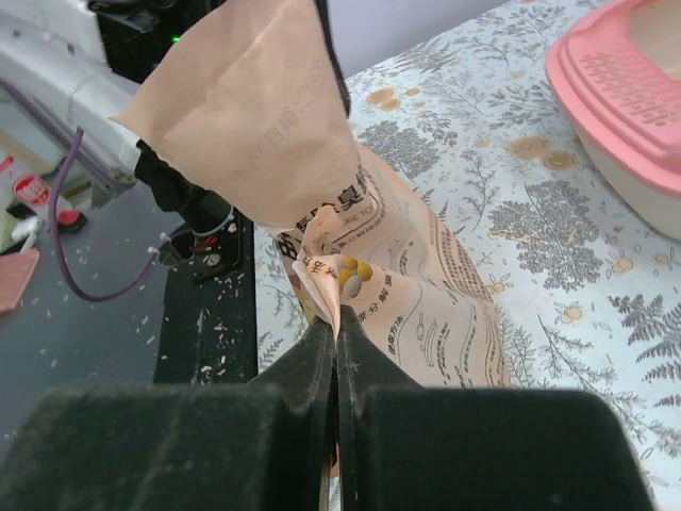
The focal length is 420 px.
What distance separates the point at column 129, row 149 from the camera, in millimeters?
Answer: 465
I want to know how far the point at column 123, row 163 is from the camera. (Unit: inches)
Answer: 19.0
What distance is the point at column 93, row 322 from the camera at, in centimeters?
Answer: 55.6
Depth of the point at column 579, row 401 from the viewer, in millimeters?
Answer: 33
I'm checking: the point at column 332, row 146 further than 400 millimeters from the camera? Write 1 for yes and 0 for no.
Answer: 0
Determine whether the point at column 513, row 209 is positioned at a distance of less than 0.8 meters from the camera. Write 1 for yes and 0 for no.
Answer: 1
